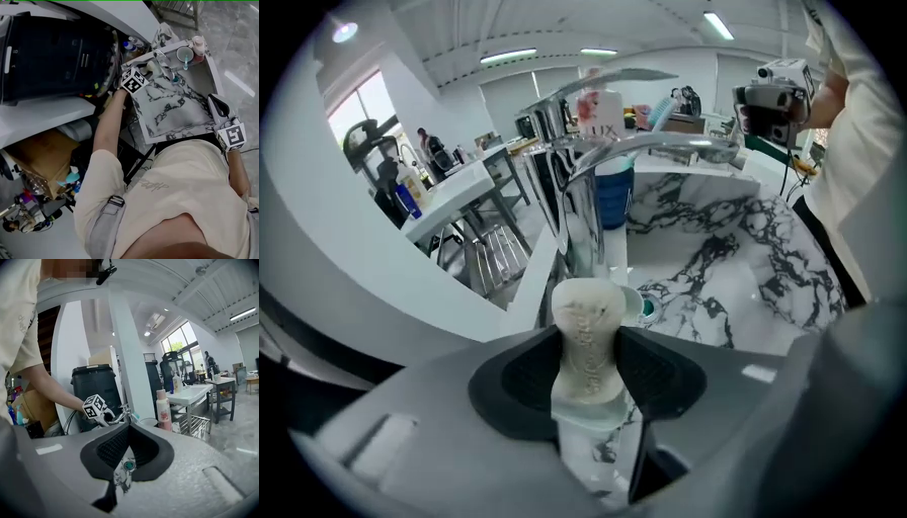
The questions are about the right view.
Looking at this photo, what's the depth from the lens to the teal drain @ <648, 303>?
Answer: That's 0.282 m.
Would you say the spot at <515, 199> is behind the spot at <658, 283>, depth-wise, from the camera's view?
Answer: yes
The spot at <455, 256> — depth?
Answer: Roughly 1.015 m.
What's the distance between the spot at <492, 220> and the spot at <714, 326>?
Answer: I'd say 2.093 m.
